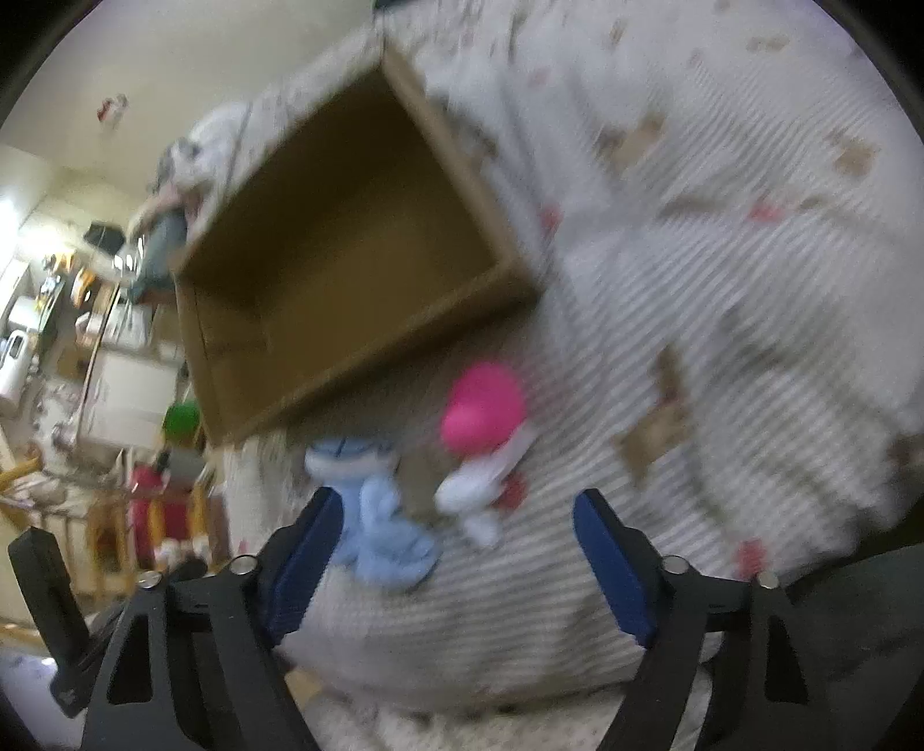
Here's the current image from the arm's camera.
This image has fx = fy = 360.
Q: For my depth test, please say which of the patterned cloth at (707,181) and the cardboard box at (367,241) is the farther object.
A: cardboard box
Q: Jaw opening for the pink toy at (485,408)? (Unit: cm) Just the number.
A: 5.2
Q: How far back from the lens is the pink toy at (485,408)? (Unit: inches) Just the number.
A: 7.0
